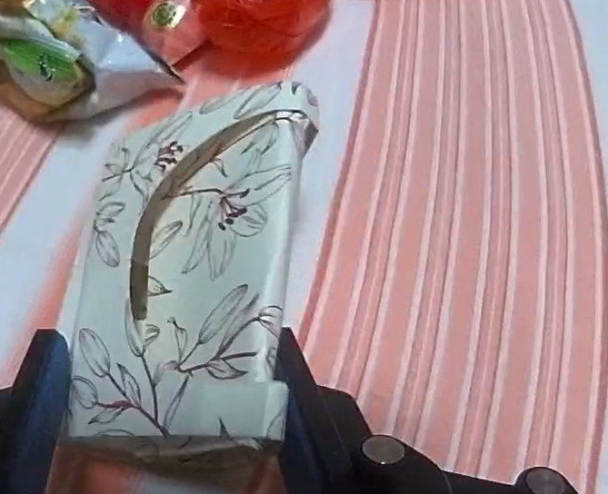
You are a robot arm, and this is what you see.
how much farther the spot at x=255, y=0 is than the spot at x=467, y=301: 3.6 centimeters
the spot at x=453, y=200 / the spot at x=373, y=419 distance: 6.4 centimeters
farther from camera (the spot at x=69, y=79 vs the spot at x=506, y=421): the spot at x=69, y=79
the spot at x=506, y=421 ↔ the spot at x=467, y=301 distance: 3.2 centimeters
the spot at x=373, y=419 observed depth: 12.8 centimeters
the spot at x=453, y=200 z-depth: 15.5 centimeters
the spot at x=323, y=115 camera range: 17.8 centimeters
